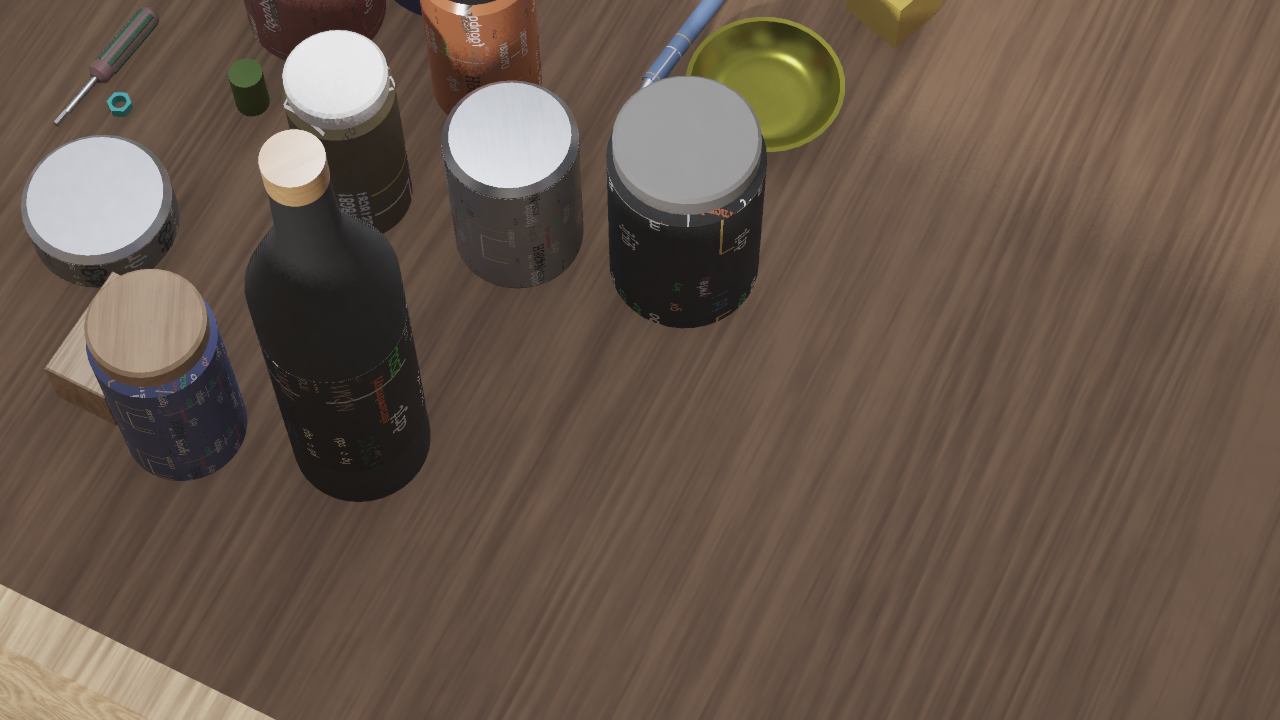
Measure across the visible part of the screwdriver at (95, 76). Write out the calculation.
Actual size ~ 9.2 cm
Edges: (55, 125), (153, 10)
Size in pixels = sqrt((153 - 55)**2 + (125 - 10)**2) = 151 px
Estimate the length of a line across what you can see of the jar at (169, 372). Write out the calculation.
Actual size ~ 6.6 cm
Edges: (107, 401), (224, 348)
Size in pixels = sqrt((224 - 107)**2 + (401 - 348)**2) = 128 px
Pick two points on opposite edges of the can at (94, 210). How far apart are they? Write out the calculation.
Actual size ~ 8.4 cm
Edges: (29, 235), (170, 183)
Size in pixels = sqrt((170 - 29)**2 + (235 - 183)**2) = 150 px
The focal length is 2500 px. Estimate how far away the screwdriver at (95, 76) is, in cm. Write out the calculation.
Distance from the camera = focal length * actual size / size in pixels = 2500 * 9.2 / 151 = 152.3 cm
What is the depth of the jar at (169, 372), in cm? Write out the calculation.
Distance from the camera = focal length * actual size / size in pixels = 2500 * 6.6 / 128 = 128.9 cm
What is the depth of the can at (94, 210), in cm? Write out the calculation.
Distance from the camera = focal length * actual size / size in pixels = 2500 * 8.4 / 150 = 140.0 cm
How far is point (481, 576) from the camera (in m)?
1.348
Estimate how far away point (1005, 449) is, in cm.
137.9
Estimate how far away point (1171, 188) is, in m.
1.453
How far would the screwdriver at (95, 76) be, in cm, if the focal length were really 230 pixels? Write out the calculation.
Distance from the camera = focal length * actual size / size in pixels = 230 * 9.2 / 151 = 14.0 cm
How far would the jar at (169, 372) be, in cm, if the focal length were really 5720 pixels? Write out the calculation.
Distance from the camera = focal length * actual size / size in pixels = 5720 * 6.6 / 128 = 294.9 cm
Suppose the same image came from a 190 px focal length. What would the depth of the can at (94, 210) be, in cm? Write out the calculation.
Distance from the camera = focal length * actual size / size in pixels = 190 * 8.4 / 150 = 10.6 cm
